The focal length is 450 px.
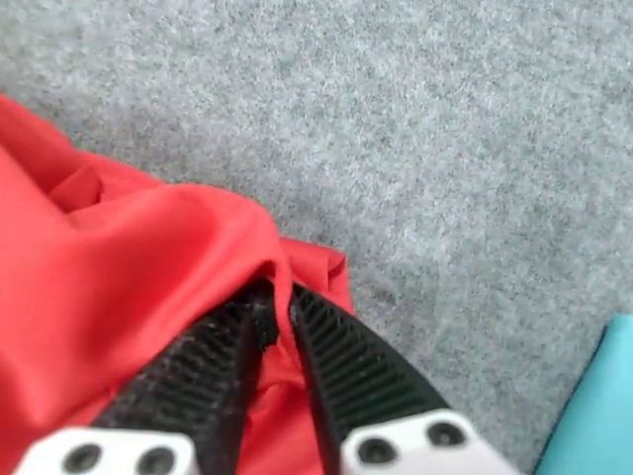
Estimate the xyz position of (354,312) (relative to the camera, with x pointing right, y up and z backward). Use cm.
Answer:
(1.6, -2.9, -16.0)

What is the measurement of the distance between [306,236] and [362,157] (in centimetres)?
3.6

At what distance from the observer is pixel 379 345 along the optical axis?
0.105 m

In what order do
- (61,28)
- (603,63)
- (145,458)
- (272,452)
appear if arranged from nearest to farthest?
(145,458)
(272,452)
(61,28)
(603,63)

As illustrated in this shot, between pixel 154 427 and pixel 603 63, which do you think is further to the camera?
pixel 603 63

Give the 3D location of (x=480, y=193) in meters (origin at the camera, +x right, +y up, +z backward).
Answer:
(0.065, 0.015, -0.172)

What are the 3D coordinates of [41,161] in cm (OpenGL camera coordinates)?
(-7.7, 2.0, -12.9)

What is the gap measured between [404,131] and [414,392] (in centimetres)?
10.7

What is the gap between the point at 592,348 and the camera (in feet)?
0.573

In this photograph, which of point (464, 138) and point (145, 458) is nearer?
point (145, 458)

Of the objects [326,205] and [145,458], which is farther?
[326,205]

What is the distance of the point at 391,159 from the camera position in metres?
0.167

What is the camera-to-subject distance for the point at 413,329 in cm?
16.5

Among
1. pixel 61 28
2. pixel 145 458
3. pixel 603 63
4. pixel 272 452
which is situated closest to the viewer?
pixel 145 458

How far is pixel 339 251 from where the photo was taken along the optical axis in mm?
162

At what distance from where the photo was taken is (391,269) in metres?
0.165

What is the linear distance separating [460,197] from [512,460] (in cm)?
10.0

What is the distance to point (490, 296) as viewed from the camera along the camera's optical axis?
0.559 ft

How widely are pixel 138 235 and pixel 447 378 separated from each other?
0.391ft

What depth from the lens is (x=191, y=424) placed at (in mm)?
82

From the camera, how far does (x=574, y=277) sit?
17.6 cm

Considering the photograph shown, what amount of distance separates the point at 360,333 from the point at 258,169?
75 millimetres

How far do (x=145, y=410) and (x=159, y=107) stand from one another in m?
0.107
